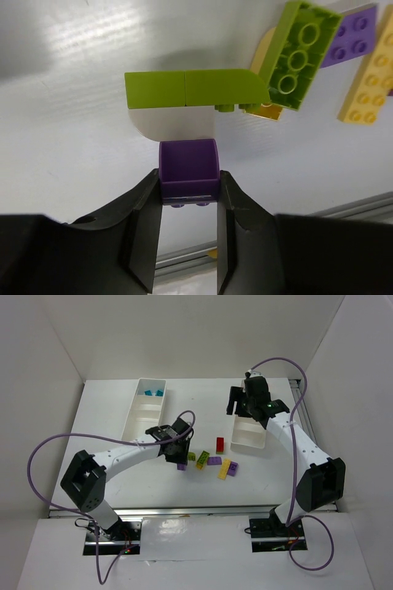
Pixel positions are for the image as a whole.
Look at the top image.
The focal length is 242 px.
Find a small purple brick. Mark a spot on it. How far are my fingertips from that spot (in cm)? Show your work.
Where the fingertips would meet: pixel (186, 176), depth ~ 14.9 cm
Small purple brick: pixel (187, 166), depth ~ 13.8 cm
Ahead = object depth - fingertip depth = 13.8 - 14.9 = -1.1 cm
Right of the fingertips ~ 0.1 cm
Down from the fingertips ~ -0.7 cm
Straight-line distance = sqrt(ahead**2 + right**2 + down**2) = sqrt((-1.1)**2 + 0.1**2 + (-0.7)**2) = 1.3 cm
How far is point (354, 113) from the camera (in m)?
0.215
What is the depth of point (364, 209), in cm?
29.3
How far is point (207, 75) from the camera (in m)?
0.131
